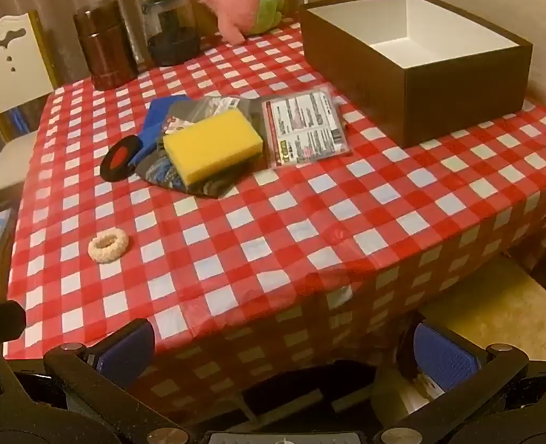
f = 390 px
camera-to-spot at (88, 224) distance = 49.0 cm
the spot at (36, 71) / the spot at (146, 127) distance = 116.1 cm
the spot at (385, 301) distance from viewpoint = 44.0 cm
